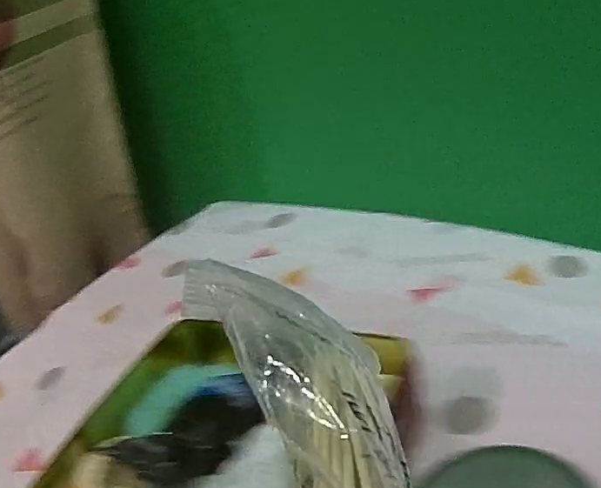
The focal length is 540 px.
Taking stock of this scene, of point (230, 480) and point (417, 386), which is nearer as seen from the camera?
point (230, 480)

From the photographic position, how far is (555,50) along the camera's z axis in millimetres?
374

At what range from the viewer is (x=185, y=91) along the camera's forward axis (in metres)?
0.690

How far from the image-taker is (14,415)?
406mm

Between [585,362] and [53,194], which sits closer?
[585,362]

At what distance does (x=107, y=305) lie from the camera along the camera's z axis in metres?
0.535

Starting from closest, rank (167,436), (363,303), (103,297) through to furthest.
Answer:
(167,436)
(363,303)
(103,297)

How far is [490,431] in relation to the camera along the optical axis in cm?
27.2

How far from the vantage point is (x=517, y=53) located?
0.396 metres

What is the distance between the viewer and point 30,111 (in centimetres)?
56.8

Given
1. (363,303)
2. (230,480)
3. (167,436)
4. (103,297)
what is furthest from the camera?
(103,297)

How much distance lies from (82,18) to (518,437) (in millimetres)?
684

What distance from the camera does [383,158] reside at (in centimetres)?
53.1

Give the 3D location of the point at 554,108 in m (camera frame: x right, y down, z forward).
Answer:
(0.197, -0.123, 0.394)

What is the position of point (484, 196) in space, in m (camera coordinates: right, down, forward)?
(0.165, -0.049, 0.469)

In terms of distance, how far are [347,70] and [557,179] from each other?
0.227 metres

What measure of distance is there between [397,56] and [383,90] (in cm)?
4.0

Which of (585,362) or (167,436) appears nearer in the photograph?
(167,436)

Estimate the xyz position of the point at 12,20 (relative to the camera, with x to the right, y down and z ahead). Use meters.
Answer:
(-0.336, -0.287, 0.526)

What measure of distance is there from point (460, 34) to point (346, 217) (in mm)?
230

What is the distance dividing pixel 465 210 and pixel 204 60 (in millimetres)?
373

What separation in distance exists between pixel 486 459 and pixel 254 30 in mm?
513

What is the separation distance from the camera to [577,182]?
40.3 centimetres
